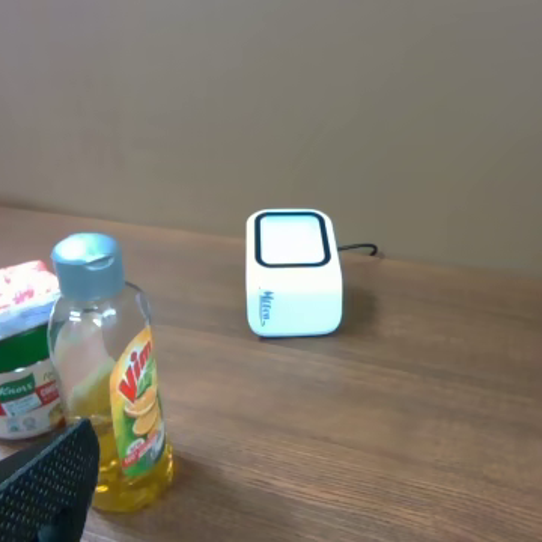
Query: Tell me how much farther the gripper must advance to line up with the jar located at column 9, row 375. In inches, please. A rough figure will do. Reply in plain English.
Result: In the pointing direction, the distance still to close between the jaws and the jar located at column 9, row 375 is 7 in.
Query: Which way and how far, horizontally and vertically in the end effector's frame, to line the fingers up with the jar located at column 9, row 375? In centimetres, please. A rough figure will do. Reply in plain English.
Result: The in-plane displacement from the gripper axis to the jar located at column 9, row 375 amounts to 21 cm left and 12 cm down.
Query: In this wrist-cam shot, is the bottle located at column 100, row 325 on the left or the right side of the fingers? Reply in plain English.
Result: For alignment with the bottle located at column 100, row 325, the direction of travel is left.
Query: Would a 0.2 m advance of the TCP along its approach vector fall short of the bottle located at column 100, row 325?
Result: nope
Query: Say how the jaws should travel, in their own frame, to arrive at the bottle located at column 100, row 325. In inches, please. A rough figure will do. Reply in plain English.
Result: The fingertips will meet the bottle located at column 100, row 325 after a gripper-frame move of 5 in left, 2 in down and 5 in forward.
